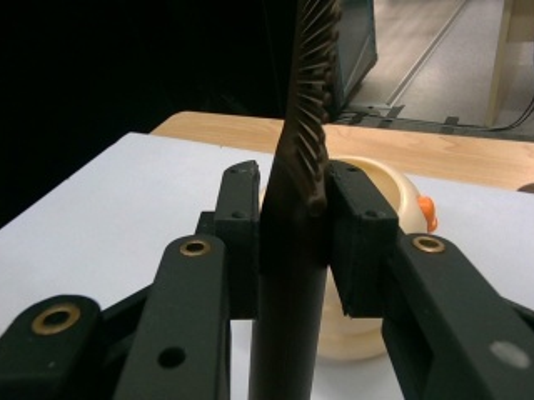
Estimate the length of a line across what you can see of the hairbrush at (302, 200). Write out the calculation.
Physical span ≈ 1.6 cm
Endpoints: (264, 197), (326, 202)
Apparent span = √((326 - 264)² + (202 - 197)²) = 62 px
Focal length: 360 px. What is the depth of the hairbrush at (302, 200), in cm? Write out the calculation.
Depth = focal length × physical span / apparent span = 360 × 1.6 / 62 = 9.3 cm
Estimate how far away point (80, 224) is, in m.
0.424
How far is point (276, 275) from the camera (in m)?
0.093
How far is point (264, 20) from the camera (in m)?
1.171
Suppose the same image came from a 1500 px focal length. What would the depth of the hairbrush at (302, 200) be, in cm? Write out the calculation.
Depth = focal length × physical span / apparent span = 1500 × 1.6 / 62 = 38.7 cm
